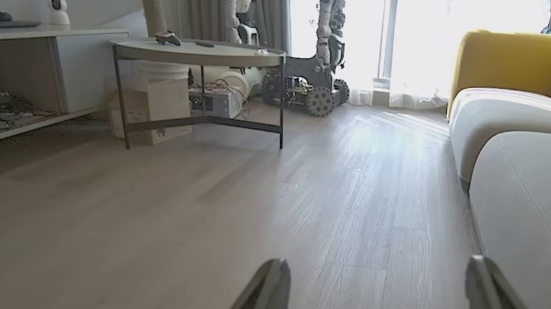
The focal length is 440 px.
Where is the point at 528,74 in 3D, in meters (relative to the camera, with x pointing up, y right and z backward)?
(0.503, 1.535, -2.584)

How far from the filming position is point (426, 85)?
389.3 cm

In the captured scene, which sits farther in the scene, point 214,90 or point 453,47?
point 453,47

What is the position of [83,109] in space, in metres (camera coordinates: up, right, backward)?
(0.200, -0.888, -2.404)

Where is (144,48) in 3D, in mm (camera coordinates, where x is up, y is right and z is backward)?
(463, -567, -2242)

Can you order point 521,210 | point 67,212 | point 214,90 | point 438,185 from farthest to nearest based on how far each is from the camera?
point 214,90
point 438,185
point 67,212
point 521,210

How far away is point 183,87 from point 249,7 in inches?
50.55

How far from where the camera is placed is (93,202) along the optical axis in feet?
5.881

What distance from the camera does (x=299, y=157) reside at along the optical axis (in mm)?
2379

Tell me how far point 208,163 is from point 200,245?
2.791ft

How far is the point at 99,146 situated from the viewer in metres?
2.500

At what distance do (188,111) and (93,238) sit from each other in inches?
52.08

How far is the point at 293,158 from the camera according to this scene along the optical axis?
7.689 ft

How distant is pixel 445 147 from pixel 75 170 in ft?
6.280

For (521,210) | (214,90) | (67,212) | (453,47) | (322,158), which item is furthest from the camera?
(453,47)

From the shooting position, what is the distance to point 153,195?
72.82 inches

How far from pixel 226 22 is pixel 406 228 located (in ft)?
8.375

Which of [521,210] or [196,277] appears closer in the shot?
[521,210]

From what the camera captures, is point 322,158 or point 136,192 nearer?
point 136,192

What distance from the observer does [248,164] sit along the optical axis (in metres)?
2.239

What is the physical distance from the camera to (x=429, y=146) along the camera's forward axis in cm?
265.9

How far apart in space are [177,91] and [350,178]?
1099 mm

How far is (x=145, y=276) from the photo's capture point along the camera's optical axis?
128.0cm
